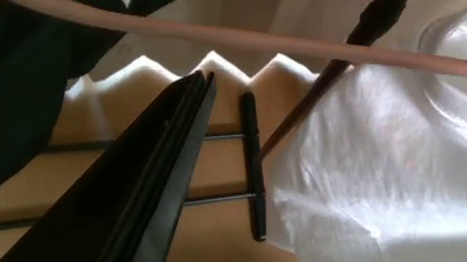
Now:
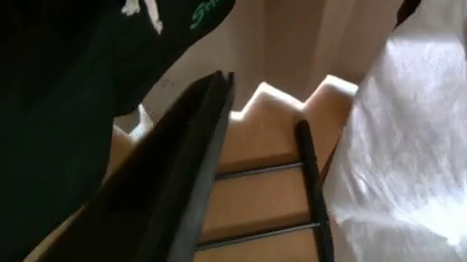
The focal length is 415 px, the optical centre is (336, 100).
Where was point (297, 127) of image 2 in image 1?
[242, 99]
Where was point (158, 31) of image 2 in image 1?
[126, 4]
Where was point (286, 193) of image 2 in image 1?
[225, 162]
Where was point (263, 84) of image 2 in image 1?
[212, 52]
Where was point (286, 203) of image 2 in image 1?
[225, 172]
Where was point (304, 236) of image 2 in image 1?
[239, 205]
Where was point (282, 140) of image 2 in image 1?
[226, 110]
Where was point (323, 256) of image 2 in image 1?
[256, 225]
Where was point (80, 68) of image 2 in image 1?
[43, 35]
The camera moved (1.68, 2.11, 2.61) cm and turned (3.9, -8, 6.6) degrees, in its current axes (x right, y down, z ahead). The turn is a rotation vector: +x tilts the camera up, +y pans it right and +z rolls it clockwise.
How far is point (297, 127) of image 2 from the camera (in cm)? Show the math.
Match in image 1: (242, 99)
Lens distortion: small
Corrected for the turn = (242, 99) rotated by (-3.9, 8, -6.6) degrees = (303, 134)
Parallax in y = 134 - 127 = 7 px, too small to triangulate
Depth by eye ≈ 120.7 cm
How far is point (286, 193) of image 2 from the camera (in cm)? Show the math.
Match in image 1: (225, 162)
Lens distortion: small
Corrected for the turn = (225, 162) rotated by (-3.9, 8, -6.6) degrees = (293, 198)
Parallax in x = 293 - 286 = 7 px, too small to triangulate
Depth by eye ≈ 112.3 cm
